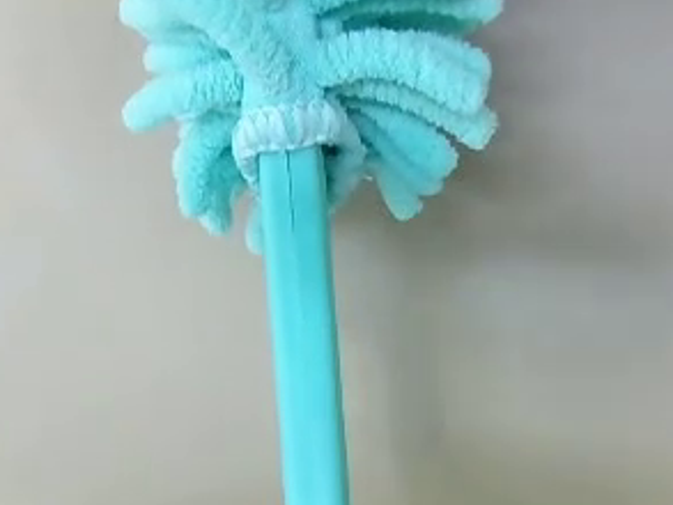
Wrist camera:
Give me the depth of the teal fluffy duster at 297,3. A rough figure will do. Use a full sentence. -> The estimated depth of the teal fluffy duster at 297,3 from the camera is 12 centimeters.
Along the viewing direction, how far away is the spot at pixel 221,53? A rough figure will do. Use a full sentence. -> The estimated depth of the spot at pixel 221,53 from the camera is 12 centimeters.
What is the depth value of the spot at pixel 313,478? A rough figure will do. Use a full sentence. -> The spot at pixel 313,478 has a depth from the camera of 12 centimeters.
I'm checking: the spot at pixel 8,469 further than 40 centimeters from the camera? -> no
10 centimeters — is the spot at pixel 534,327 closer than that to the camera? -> no
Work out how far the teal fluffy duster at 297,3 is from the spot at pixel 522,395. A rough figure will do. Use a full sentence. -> The distance from the teal fluffy duster at 297,3 to the spot at pixel 522,395 is 13 centimeters.
